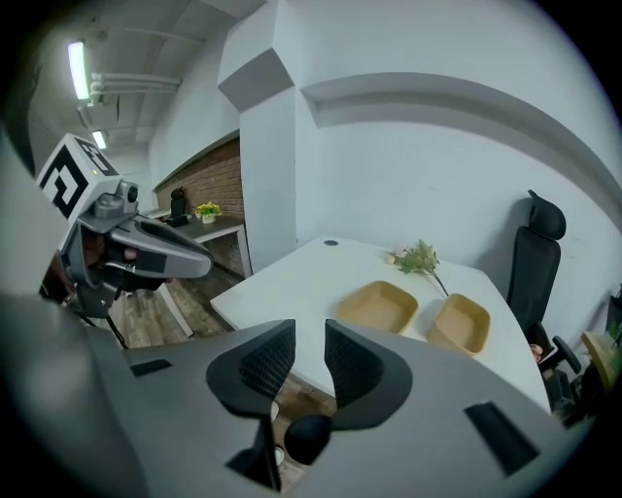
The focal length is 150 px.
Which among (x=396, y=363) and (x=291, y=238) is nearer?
(x=396, y=363)

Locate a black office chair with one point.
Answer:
(536, 264)

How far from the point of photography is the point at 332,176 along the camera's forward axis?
71.6cm

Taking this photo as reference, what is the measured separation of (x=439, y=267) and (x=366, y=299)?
403 millimetres

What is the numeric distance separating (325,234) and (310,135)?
1.736 feet

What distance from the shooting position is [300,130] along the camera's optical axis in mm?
568

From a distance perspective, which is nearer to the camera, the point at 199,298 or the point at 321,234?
the point at 321,234

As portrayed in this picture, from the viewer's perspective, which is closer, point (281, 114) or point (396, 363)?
point (396, 363)

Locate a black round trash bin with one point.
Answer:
[308,439]

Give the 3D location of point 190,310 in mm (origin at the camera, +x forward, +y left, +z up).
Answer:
(1118, 1164, -616)

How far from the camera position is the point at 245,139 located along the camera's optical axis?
2.290ft

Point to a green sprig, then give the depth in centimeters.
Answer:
(420, 258), 44.3 centimeters

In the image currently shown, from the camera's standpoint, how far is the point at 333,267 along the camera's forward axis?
1.579 feet

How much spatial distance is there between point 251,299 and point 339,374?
30.6 centimetres

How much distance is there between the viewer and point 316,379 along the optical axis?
17.5cm

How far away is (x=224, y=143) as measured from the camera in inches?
39.91

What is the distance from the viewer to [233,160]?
1.069 metres

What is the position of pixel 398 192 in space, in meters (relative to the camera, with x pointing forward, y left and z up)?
(0.591, -0.406, 0.252)

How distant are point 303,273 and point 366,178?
541 mm

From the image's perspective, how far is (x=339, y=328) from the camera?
8.6 centimetres
